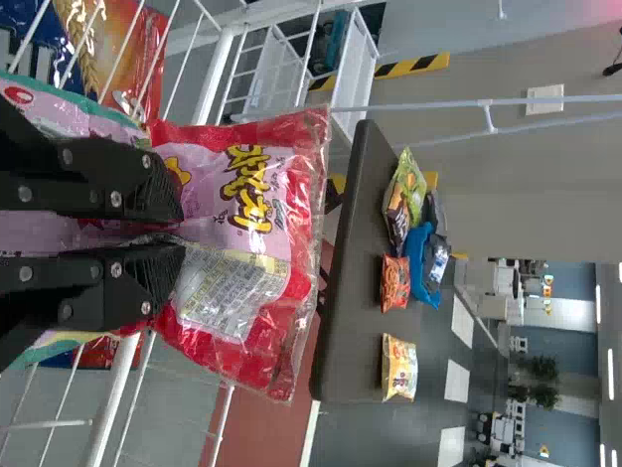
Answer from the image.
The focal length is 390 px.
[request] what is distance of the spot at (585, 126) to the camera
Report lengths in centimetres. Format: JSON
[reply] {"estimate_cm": 129}
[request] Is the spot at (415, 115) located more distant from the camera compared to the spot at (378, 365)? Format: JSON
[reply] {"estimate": true}
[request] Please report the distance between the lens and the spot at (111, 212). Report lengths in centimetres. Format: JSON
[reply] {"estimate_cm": 13}
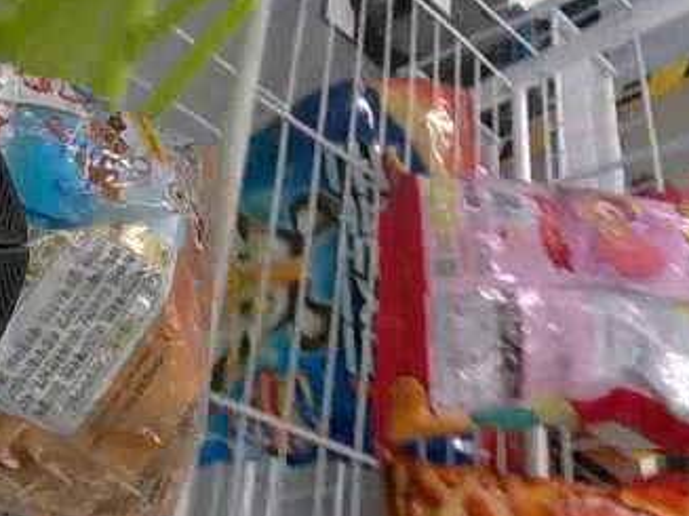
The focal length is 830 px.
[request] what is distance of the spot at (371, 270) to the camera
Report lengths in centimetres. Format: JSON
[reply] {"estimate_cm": 53}
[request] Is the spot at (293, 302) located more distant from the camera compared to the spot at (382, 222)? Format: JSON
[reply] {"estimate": true}
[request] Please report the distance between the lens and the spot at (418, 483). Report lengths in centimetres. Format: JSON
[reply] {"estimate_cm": 39}
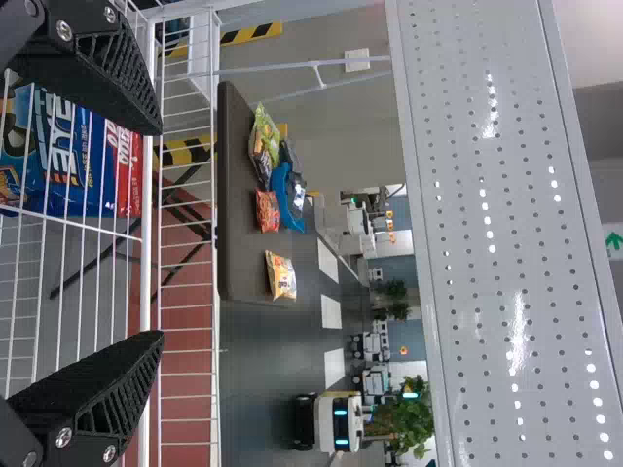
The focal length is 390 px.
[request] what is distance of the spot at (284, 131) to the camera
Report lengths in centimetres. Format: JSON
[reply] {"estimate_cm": 181}
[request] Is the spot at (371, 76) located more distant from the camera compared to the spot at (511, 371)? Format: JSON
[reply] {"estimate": true}
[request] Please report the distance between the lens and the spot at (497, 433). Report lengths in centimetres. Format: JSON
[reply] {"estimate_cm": 36}
